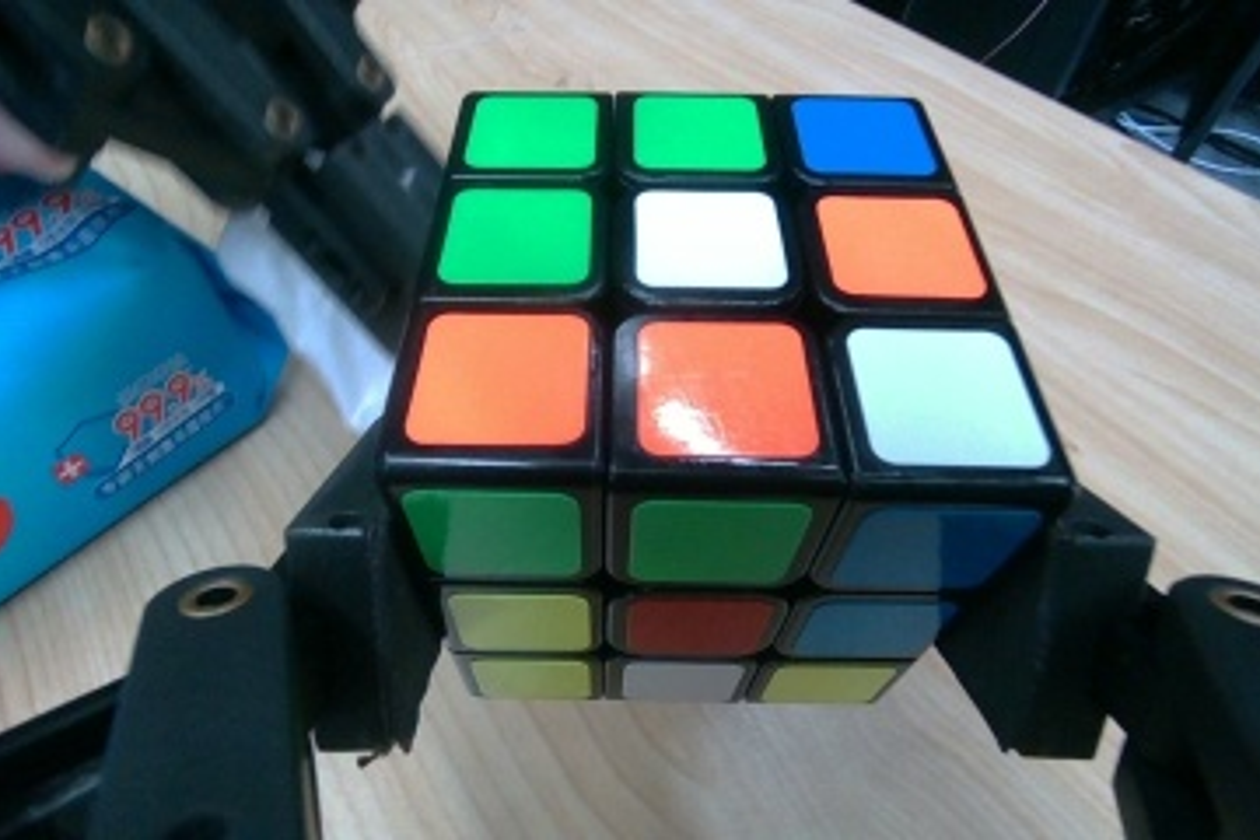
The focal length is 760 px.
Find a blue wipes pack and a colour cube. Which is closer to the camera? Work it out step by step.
Blue wipes pack: at (75, 358), depth ≈ 16.4 cm
Colour cube: at (722, 463), depth ≈ 5.4 cm
Depths: 5.4 < 16.4
Closer: colour cube
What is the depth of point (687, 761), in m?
0.16
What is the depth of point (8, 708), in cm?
16.5
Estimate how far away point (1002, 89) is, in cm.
37.7
